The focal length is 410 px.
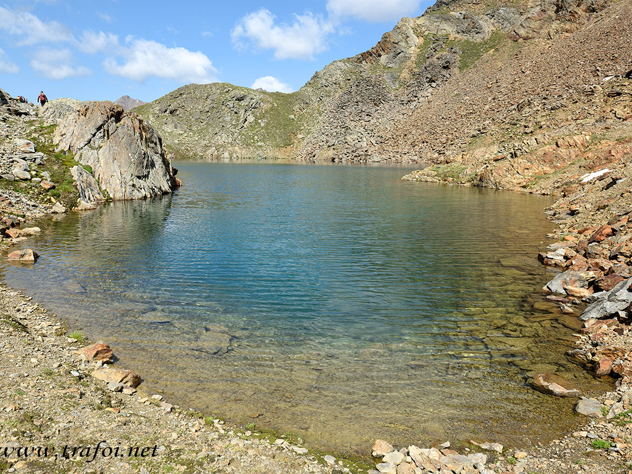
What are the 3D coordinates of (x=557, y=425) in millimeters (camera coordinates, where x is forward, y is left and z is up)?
(11441, -6736, -5276)

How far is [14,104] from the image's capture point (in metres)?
74.0

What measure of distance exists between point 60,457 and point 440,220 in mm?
38819

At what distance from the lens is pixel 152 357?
14633 millimetres

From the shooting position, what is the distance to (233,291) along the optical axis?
846 inches

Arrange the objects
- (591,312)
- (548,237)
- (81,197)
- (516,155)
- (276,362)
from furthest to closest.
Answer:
(516,155)
(81,197)
(548,237)
(591,312)
(276,362)

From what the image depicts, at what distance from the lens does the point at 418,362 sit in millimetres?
14740

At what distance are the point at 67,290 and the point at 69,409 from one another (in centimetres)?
1278

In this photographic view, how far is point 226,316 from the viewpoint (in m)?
18.3

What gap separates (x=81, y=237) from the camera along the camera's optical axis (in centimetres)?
3293

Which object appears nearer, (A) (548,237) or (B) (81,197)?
(A) (548,237)

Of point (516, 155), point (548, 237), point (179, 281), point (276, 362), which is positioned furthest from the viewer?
point (516, 155)

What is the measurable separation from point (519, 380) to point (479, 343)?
2.57m

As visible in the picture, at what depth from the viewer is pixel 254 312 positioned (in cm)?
1880

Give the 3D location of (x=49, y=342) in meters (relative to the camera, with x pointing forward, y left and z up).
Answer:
(14.61, 9.66, -3.84)

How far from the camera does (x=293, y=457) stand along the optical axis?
9.88 metres

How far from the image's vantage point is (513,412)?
39.6 ft

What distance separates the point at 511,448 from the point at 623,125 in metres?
72.3

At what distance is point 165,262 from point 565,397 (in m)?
22.8

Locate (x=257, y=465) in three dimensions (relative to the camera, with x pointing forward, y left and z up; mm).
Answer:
(9437, 1372, -5313)

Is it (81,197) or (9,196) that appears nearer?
(9,196)

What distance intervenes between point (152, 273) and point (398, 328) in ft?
49.5
